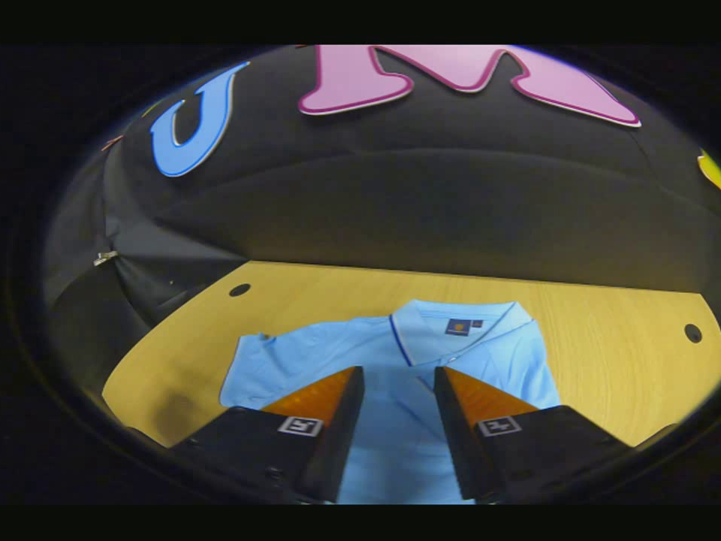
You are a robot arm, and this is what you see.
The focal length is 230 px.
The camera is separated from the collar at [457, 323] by 272 millimetres.
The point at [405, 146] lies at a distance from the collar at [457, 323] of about 262 millimetres.
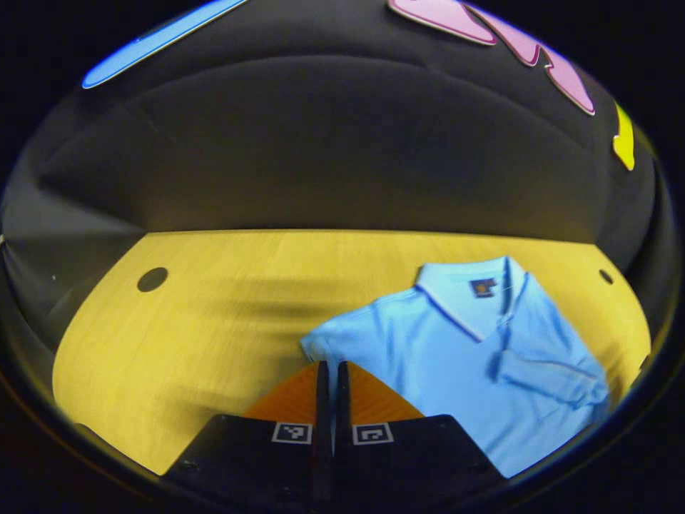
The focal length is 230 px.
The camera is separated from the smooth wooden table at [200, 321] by 190 millimetres.
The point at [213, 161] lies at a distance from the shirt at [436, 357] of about 313 millimetres.
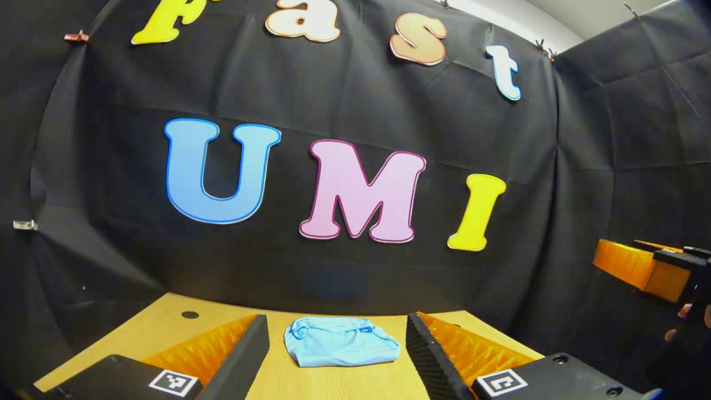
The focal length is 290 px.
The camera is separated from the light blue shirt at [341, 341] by 682 millimetres.
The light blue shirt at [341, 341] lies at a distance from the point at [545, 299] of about 793 millimetres.
